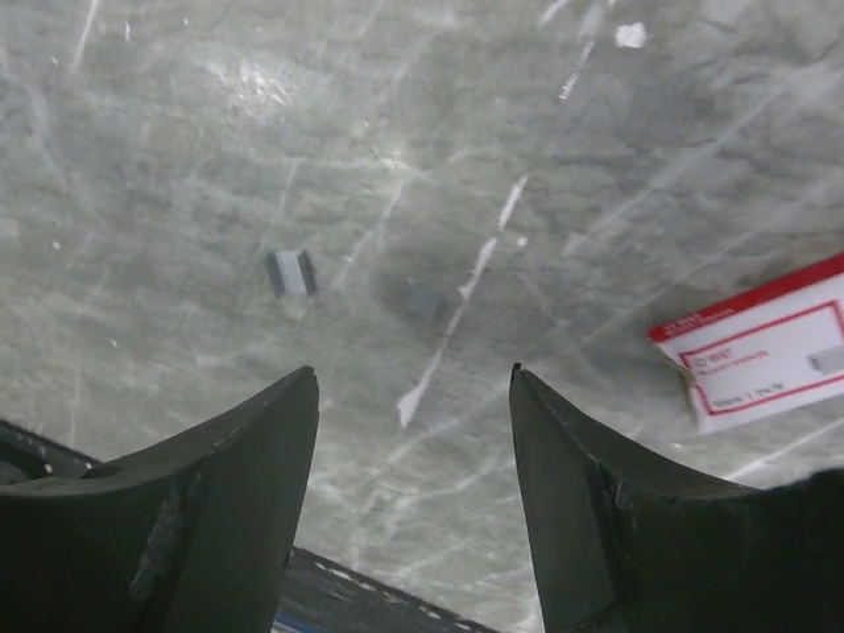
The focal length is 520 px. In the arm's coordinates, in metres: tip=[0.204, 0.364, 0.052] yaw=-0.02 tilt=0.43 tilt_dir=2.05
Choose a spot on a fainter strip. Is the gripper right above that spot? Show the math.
Fainter strip: pixel (422, 301)
Where the gripper would land: (439, 320)
Gap right in the image ≈ -0.005 m
Gap up in the image ≈ 0.007 m
Image right, in the arm's axes = (cos(yaw), sin(yaw)) = (cos(-0.02), sin(-0.02)) = (1.000, -0.020)
Image up, in the arm's axes = (-sin(yaw), cos(yaw)) = (0.020, 1.000)
Move = gap right * image right + gap up * image up = -0.005 * (1.000, -0.020) + 0.007 * (0.020, 1.000) = (-0.005, 0.007) m
New position = tip + move = (0.204, 0.364) + (-0.005, 0.007) = (0.199, 0.371) m
Length of the move = sqrt((-0.005)^2 + 0.007^2) = 0.009 m
Lined up (within 0.02 m)? 0.009 < 0.02, so yes
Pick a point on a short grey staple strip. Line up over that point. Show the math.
Short grey staple strip: pixel (290, 272)
Where the gripper would land: (439, 320)
Gap right in the image ≈ -0.052 m
Gap up in the image ≈ 0.014 m
Image right, in the arm's axes = (cos(yaw), sin(yaw)) = (cos(-0.02), sin(-0.02)) = (1.000, -0.020)
Image up, in the arm's axes = (-sin(yaw), cos(yaw)) = (0.020, 1.000)
Move = gap right * image right + gap up * image up = -0.052 * (1.000, -0.020) + 0.014 * (0.020, 1.000) = (-0.052, 0.015) m
New position = tip + move = (0.204, 0.364) + (-0.052, 0.015) = (0.152, 0.379) m
Length of the move = sqrt((-0.052)^2 + 0.015^2) = 0.054 m
Lined up to begin with (within 0.02 m)? 0.054 >= 0.02, so no
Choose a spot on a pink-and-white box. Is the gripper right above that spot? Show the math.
Pink-and-white box: pixel (765, 346)
Where the gripper would land: (439, 320)
Gap right in the image ≈ 0.099 m
Gap up in the image ≈ 0.008 m (as if seen from straight overhead; perspective puts the point's pixel below the landing spot)
Image right, in the arm's axes = (cos(yaw), sin(yaw)) = (cos(-0.02), sin(-0.02)) = (1.000, -0.020)
Image up, in the arm's axes = (-sin(yaw), cos(yaw)) = (0.020, 1.000)
Move = gap right * image right + gap up * image up = 0.099 * (1.000, -0.020) + 0.008 * (0.020, 1.000) = (0.099, 0.006) m
New position = tip + move = (0.204, 0.364) + (0.099, 0.006) = (0.303, 0.370) m
Length of the move = sqrt(0.099^2 + 0.006^2) = 0.099 m
Lined up (within 0.02 m)? 0.099 >= 0.02, so no
